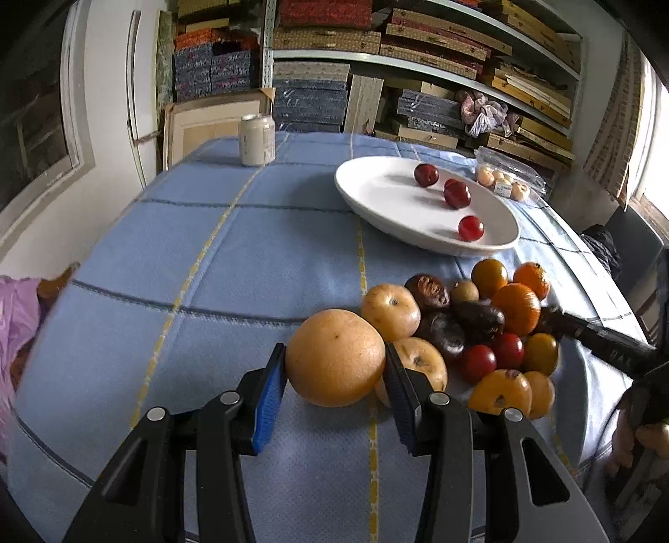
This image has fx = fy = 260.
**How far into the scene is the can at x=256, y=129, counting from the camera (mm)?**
348

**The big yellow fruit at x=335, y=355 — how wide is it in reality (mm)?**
40

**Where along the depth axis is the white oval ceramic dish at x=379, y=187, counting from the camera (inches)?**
13.7

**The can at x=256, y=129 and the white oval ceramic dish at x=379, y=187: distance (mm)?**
223

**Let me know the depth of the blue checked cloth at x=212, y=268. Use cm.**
21.7

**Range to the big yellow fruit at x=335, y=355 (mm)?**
97

